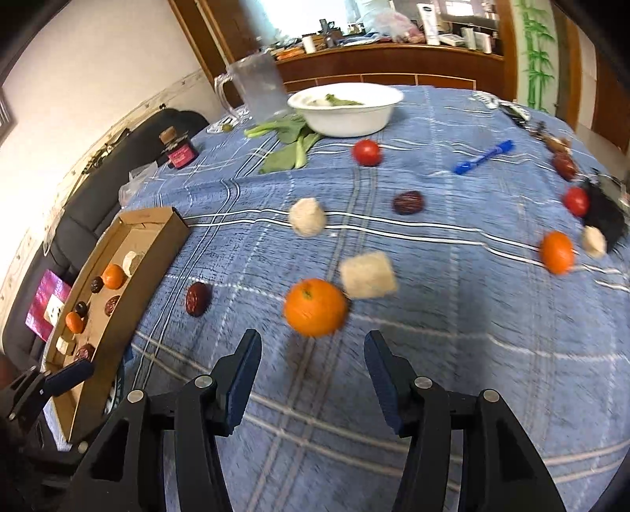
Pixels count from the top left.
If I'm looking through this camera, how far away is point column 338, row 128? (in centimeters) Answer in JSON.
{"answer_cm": 25.7}

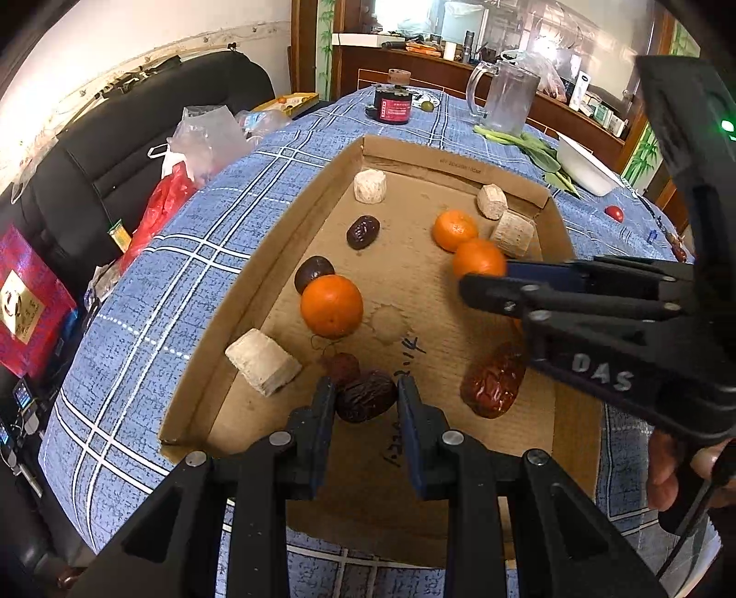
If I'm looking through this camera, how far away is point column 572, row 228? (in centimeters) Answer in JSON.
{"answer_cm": 25.8}

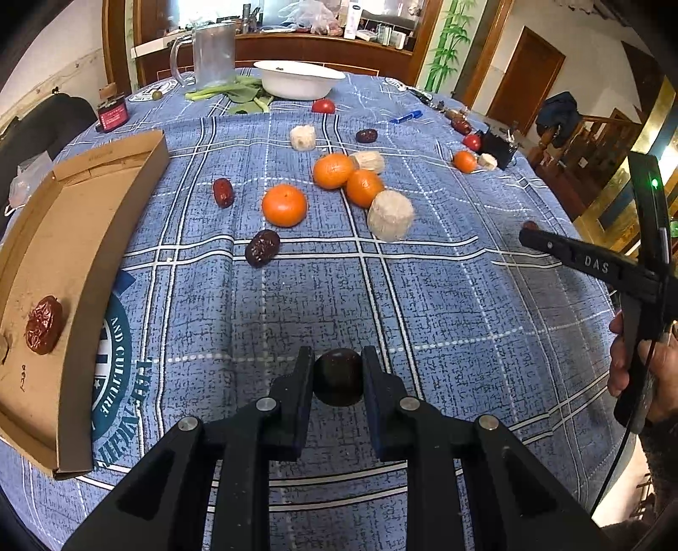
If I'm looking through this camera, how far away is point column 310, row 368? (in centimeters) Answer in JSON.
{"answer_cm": 10.1}

